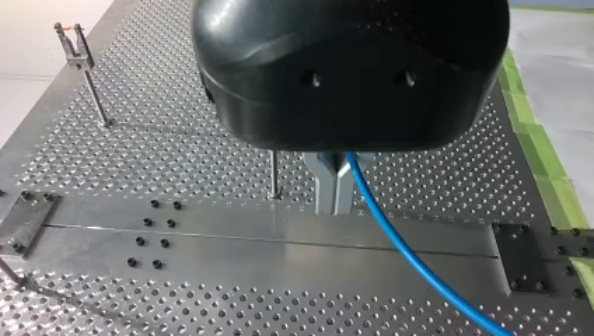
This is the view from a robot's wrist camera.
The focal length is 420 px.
1. What's the range from the camera to point (388, 266)?
1) 90 cm 2) 52 cm
2
2. Who's closer to the camera, point (42, 241) or point (102, 81)?
1) point (42, 241) 2) point (102, 81)
1
3. Give me the depth of point (101, 146).
1) 64 cm 2) 37 cm
1
4. How distant is point (101, 146) from point (471, 181)?
1) 55 cm 2) 81 cm
1
5. Who is nearer to the camera, point (122, 23) or point (70, 144)?
1) point (70, 144) 2) point (122, 23)
1
6. From where this photo was taken, how far away is point (471, 181)?
1) 144 cm 2) 62 cm 3) 95 cm 4) 41 cm
2
